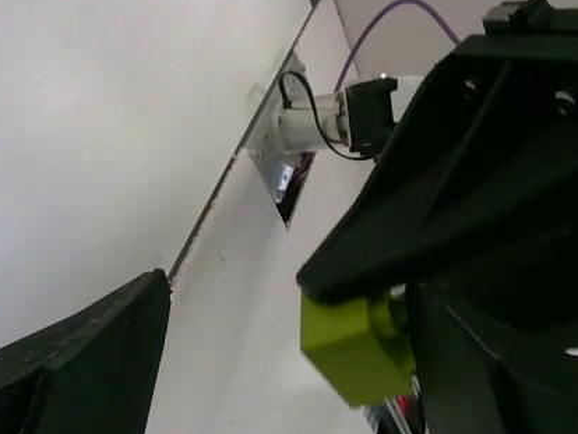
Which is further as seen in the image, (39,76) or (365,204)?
(39,76)

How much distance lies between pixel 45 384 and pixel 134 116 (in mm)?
383

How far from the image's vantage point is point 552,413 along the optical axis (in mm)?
60

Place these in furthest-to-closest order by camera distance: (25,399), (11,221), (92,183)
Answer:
(92,183), (11,221), (25,399)

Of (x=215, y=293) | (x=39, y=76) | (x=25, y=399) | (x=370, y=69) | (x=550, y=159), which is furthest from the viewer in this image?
(x=370, y=69)

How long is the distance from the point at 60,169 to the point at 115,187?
0.051 m

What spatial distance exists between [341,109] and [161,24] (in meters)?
0.223

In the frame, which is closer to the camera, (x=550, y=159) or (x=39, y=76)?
(x=550, y=159)

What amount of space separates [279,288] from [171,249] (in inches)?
7.78

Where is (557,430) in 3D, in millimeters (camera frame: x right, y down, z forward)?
(30, 24, 59)

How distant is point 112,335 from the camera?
0.362ft

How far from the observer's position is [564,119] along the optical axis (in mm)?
129

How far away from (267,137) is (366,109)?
0.121 m

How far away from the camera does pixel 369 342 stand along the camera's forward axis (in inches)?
5.29

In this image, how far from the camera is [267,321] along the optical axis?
60.7cm

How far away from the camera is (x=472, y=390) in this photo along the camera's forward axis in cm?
9.0

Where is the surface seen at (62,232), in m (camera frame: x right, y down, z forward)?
(-0.151, 0.010, 0.370)

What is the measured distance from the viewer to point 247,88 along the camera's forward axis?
2.009 feet

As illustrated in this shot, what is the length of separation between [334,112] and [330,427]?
0.424 meters

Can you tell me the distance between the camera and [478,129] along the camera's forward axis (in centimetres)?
13.2

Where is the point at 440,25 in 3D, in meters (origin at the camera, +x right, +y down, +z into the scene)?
(0.239, -0.301, 0.848)

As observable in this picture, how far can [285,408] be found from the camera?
24.87 inches
